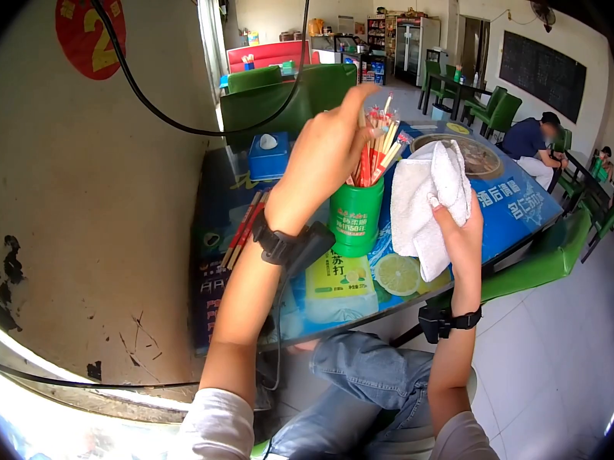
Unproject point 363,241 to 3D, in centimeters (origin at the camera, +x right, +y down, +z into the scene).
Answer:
(10.1, 2.1, 41.4)

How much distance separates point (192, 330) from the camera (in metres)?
0.342

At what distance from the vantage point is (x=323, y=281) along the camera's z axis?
0.405 m

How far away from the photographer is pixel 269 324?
1.155ft

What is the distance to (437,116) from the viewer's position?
288.0 centimetres

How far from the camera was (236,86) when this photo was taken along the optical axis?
141.6cm

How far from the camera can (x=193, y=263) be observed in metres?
0.440

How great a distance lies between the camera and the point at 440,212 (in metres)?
0.270

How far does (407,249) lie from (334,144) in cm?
19.4

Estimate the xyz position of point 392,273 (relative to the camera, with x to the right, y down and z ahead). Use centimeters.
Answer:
(15.5, 7.9, 40.4)

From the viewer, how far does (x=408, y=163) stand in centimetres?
31.6

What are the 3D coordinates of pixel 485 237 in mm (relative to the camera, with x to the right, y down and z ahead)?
(428, 17, 447)

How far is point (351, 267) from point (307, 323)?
0.130 m

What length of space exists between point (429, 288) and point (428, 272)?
10.9 centimetres

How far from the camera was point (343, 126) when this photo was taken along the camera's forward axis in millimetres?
200
